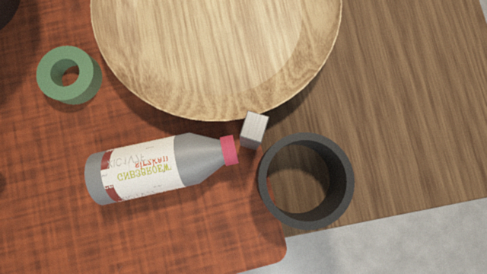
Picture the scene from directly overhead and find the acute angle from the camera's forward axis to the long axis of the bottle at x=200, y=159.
74°
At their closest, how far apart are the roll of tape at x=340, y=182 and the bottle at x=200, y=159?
2.1 centimeters
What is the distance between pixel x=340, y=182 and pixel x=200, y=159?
14.1 centimeters
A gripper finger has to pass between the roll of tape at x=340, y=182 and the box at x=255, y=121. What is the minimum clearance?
0.9 centimeters
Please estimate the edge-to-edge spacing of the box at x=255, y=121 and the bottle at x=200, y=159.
0.6 centimeters
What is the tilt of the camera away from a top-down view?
7°
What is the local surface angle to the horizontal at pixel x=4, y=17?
56°
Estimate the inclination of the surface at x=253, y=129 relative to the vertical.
90°
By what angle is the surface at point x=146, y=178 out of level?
25°
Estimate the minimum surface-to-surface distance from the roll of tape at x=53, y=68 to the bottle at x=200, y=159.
6.9 centimeters
